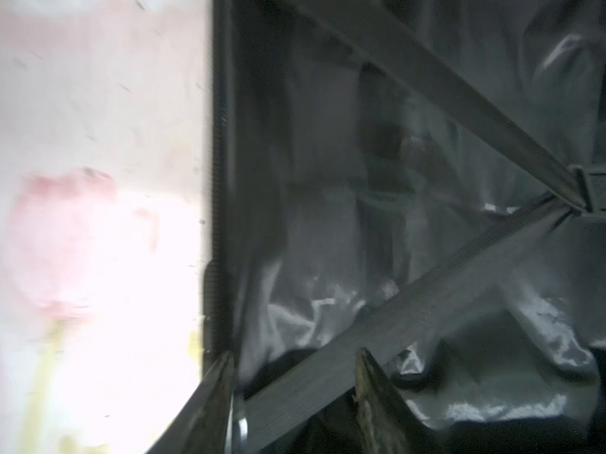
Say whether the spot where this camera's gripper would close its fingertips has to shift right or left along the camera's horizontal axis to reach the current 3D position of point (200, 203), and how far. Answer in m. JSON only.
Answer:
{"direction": "left", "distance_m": 0.080}

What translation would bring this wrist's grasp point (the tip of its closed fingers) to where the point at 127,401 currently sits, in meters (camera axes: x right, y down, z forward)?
(-0.135, 0.080, 0.102)

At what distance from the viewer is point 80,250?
188 millimetres

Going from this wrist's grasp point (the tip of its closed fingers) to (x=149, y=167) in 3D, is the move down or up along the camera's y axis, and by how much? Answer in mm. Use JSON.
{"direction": "up", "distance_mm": 92}

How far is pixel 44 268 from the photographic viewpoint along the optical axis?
0.605 feet

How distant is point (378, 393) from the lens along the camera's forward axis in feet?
0.244

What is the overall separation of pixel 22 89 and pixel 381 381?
0.937ft

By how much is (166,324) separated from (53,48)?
212 millimetres

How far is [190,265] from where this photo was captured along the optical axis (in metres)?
0.203

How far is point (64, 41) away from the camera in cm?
18.2

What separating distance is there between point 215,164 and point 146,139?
0.055 metres

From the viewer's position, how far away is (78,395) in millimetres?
192

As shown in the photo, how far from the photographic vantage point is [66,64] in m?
0.183

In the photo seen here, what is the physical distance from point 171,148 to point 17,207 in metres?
0.116

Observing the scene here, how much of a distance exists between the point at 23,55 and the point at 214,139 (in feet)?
0.476

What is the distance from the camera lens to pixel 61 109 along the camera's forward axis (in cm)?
18.3

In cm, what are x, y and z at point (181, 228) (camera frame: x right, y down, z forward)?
(-9.7, 0.1, 20.1)

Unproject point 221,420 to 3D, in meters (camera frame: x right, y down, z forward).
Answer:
(-0.024, 0.052, 0.073)

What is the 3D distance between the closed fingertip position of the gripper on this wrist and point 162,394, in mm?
170

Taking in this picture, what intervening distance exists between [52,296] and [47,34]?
183 mm

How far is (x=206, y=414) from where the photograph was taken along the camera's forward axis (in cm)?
6.7

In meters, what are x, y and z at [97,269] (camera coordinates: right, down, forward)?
(-0.158, 0.030, 0.191)
